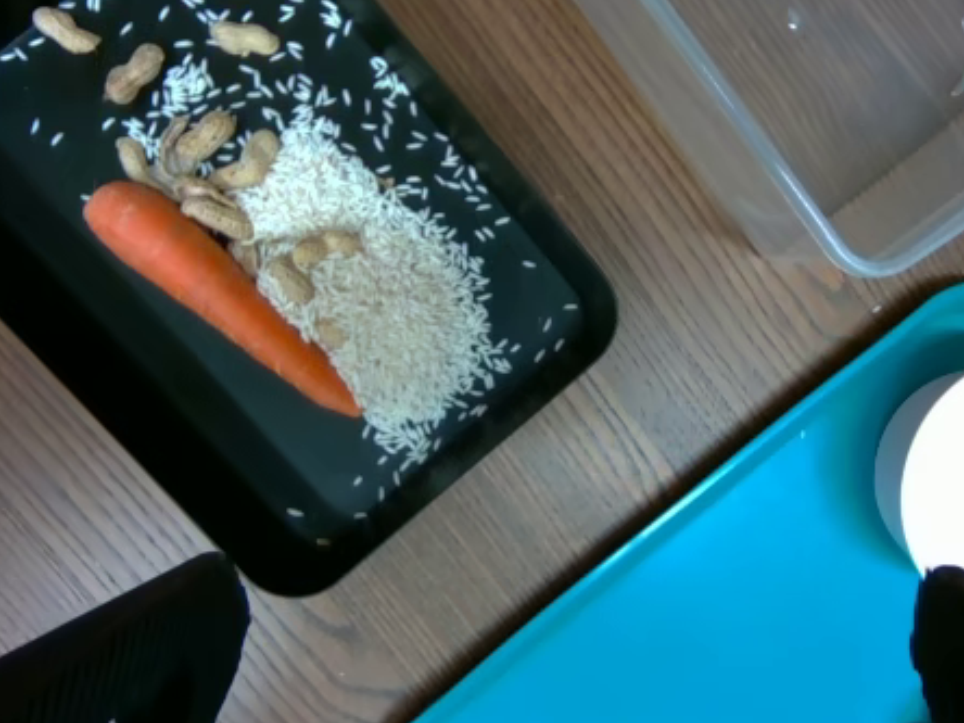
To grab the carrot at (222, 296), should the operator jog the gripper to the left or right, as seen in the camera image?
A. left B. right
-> A
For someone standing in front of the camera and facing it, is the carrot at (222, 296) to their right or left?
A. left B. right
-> B
